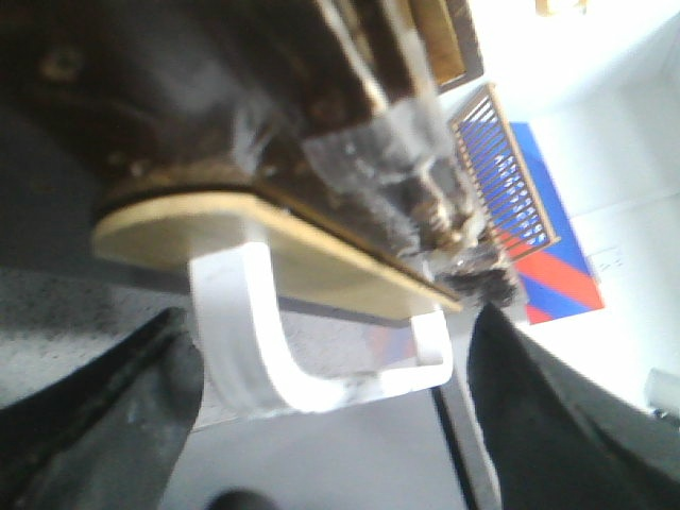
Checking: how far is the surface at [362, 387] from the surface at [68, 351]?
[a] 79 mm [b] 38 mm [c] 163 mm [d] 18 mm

[c] 163 mm

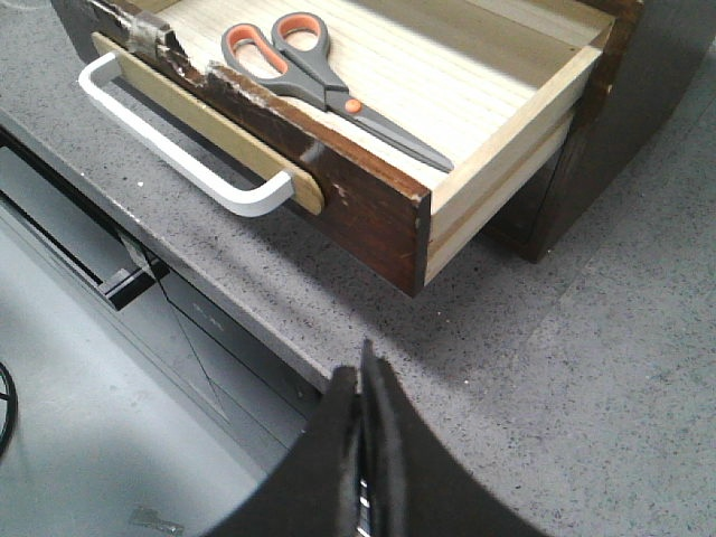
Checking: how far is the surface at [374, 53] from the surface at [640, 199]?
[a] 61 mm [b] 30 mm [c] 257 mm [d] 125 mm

[c] 257 mm

